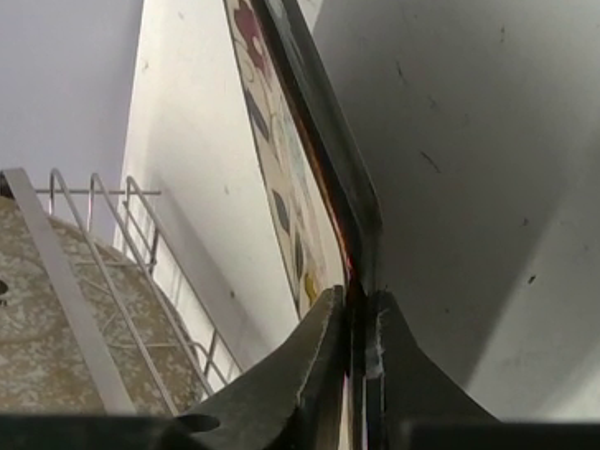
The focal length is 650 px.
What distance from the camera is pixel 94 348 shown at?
0.371 m

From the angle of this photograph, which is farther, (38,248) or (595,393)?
(38,248)

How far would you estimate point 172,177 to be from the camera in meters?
0.529

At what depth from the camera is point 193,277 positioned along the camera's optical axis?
0.521 metres

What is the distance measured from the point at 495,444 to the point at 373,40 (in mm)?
283

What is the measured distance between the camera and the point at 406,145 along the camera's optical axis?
0.288 metres

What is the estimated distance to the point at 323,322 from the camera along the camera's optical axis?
11.9 cm

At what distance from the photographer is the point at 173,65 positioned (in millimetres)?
495

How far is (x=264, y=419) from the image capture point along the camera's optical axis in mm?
77

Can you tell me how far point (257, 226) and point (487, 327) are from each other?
0.195 m

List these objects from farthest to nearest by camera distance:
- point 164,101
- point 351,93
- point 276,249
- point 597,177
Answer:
point 164,101
point 276,249
point 351,93
point 597,177

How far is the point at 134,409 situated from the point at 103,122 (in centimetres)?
31.7

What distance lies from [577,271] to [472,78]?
3.38 inches

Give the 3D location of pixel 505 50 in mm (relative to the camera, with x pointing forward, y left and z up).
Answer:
(234, -76, 65)

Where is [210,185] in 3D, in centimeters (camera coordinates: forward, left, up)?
(47.2, 6.2, 2.8)

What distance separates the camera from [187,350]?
445 millimetres

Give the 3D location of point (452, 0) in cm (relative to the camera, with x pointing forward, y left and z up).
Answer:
(25.3, -6.1, 9.0)

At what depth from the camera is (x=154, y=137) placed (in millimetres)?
551

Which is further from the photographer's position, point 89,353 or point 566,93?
point 89,353

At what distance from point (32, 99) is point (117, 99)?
0.223 feet

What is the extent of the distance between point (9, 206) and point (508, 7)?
37.6cm

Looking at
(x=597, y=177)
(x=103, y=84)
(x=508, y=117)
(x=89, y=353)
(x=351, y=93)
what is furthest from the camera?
(x=103, y=84)

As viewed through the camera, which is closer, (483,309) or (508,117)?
(508,117)
